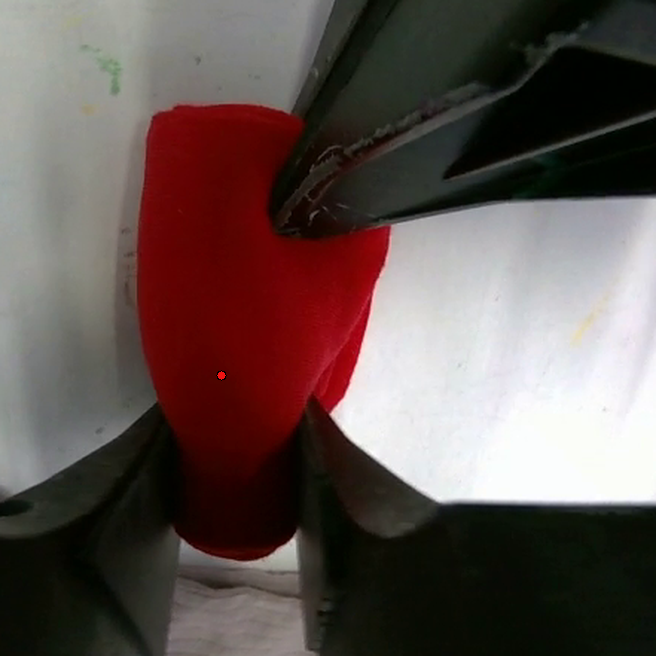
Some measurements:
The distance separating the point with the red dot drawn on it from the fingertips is 4.0 centimetres.
